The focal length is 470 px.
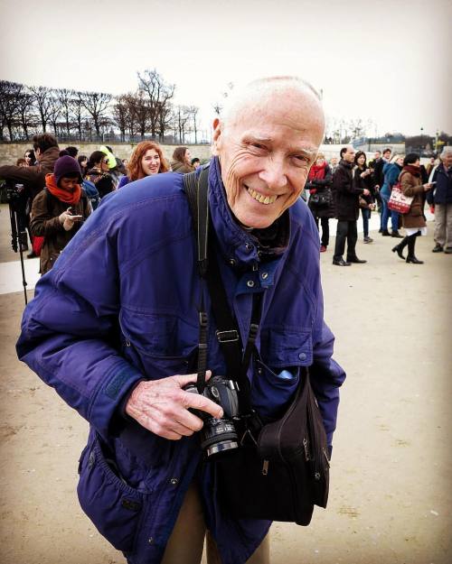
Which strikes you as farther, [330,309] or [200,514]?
[330,309]

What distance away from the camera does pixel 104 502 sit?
4.27 feet

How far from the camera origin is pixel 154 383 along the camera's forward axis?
3.82 feet

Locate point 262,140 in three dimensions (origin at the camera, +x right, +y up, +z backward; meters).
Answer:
(0.09, 0.35, -1.13)

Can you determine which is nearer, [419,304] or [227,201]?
[227,201]

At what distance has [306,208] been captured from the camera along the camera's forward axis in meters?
1.49

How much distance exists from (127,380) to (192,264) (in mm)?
341

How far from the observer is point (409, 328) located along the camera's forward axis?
16.3 ft

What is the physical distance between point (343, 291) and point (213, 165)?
5.31 metres

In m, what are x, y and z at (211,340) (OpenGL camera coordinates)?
(-0.04, -0.16, -1.25)

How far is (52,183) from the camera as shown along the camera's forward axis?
4.30 metres

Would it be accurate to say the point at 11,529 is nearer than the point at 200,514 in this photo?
No

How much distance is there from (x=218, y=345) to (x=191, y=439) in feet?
0.91

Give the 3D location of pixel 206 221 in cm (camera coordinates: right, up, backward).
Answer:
(-5, 16, -122)

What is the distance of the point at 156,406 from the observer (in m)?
1.13

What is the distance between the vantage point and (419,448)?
2947 mm

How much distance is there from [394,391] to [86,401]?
10.0ft

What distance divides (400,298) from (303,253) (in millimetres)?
5083

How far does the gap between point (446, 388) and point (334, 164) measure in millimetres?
18059

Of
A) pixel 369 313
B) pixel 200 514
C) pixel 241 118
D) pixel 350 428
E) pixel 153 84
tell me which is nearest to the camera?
pixel 241 118

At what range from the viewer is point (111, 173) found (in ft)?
23.6

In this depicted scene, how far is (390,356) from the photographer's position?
4285 millimetres

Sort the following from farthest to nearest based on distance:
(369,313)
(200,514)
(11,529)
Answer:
(369,313) → (11,529) → (200,514)
